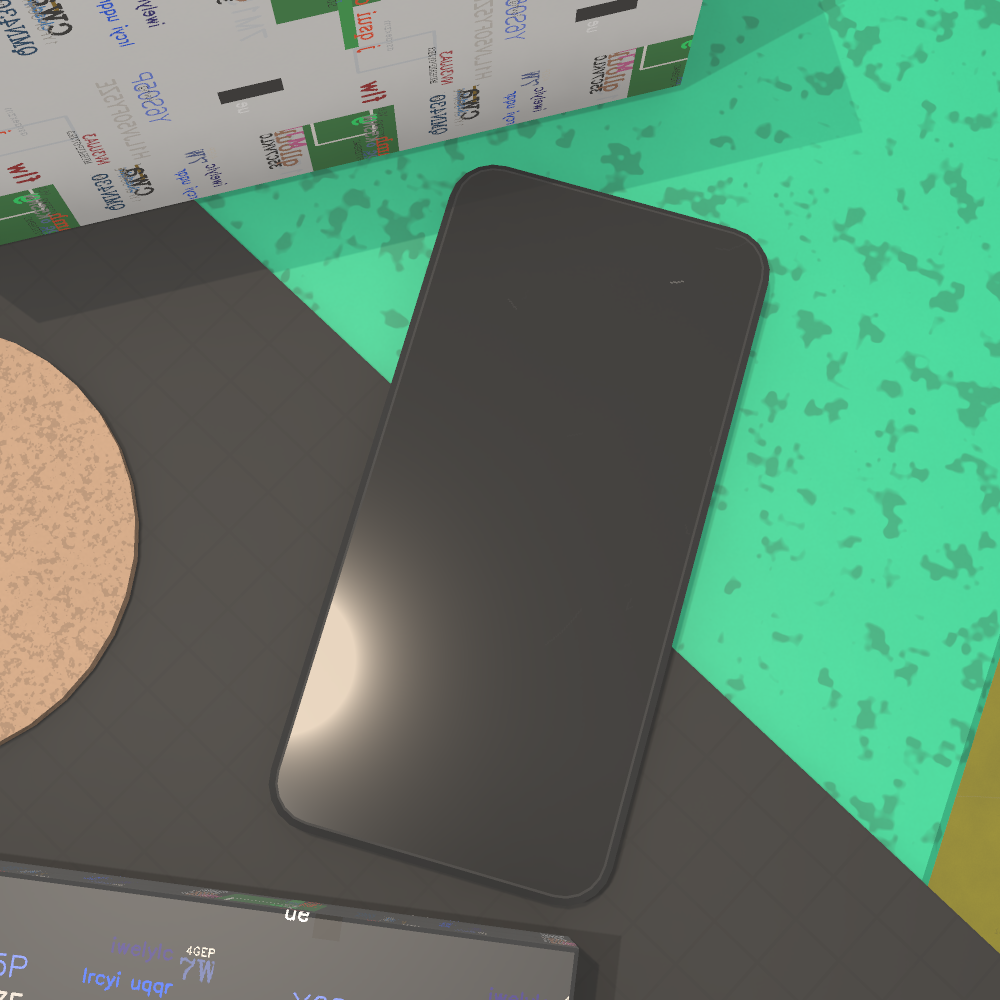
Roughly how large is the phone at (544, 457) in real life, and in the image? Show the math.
Real span: about 14.8 cm
Edges: (427, 867), (619, 197)
Span in the image = sqrt((619 - 427)^2 + (867 - 197)^2) = 697 px
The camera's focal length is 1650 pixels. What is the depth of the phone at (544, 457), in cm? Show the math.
Depth = focal length * real span / span in the image = 1650 * 14.8 / 697 = 35.0 cm
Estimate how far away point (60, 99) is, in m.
0.308
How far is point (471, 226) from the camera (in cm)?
35.7
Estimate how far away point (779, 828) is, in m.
0.340
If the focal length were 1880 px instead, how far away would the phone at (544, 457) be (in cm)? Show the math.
Depth = focal length * real span / span in the image = 1880 * 14.8 / 697 = 39.9 cm
